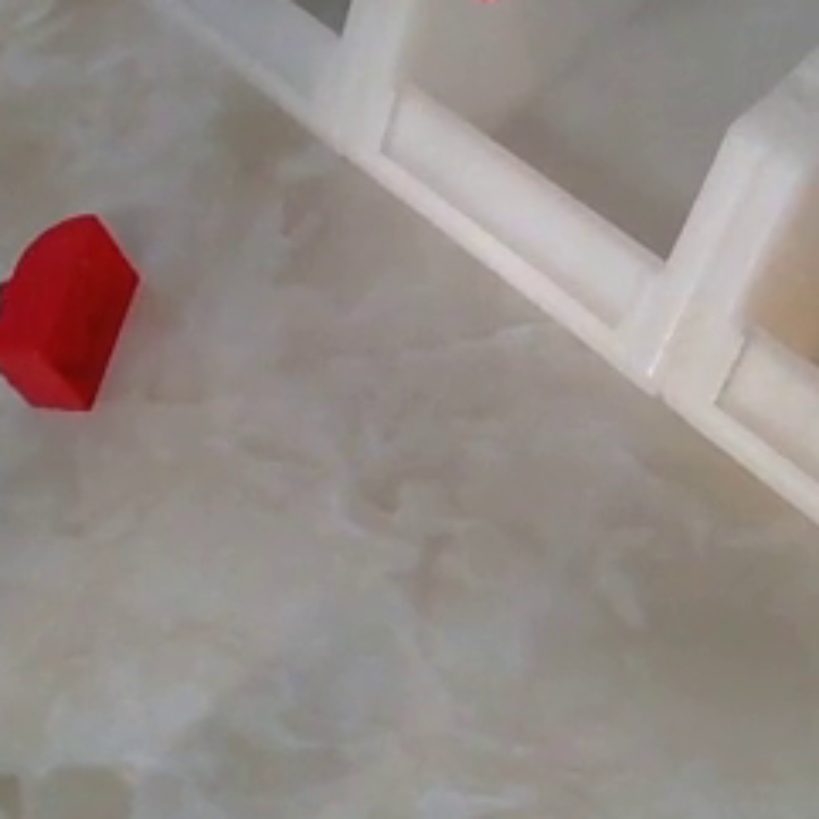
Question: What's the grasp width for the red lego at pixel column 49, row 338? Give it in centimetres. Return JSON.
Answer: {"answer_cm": 3.5}

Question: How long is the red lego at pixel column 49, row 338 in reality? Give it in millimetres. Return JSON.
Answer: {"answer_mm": 55}

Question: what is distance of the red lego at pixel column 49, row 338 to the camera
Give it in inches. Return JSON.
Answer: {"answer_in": 14.2}

